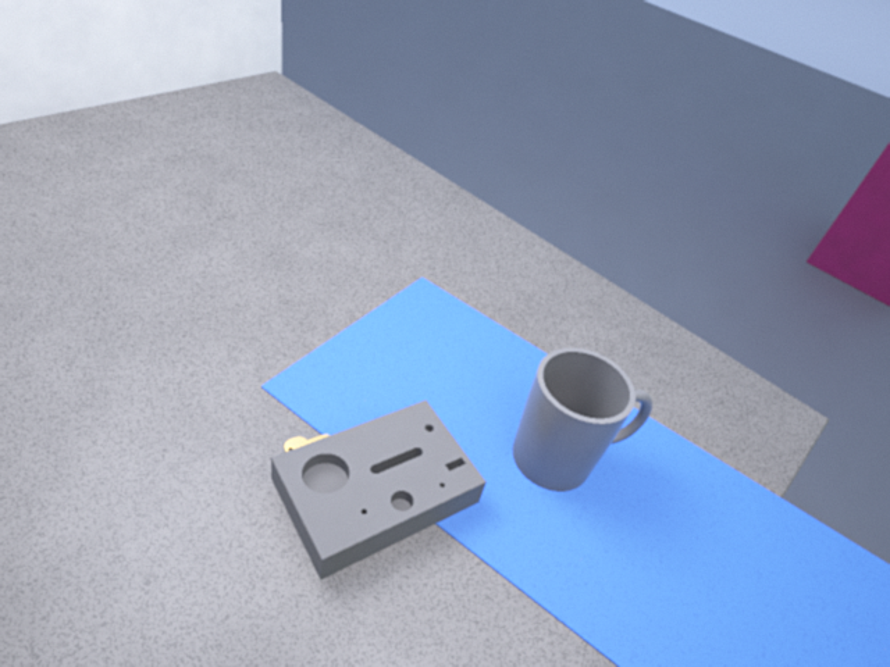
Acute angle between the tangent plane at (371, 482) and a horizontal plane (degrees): 0
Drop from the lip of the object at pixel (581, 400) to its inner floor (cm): 9
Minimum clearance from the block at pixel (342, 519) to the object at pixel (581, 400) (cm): 5
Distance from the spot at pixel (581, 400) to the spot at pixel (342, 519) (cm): 23
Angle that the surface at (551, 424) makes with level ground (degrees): 89
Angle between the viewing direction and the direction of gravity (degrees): 48
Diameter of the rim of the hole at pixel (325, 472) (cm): 4
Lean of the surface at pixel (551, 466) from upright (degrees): 3
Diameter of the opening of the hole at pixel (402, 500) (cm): 2
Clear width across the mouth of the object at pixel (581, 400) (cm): 7
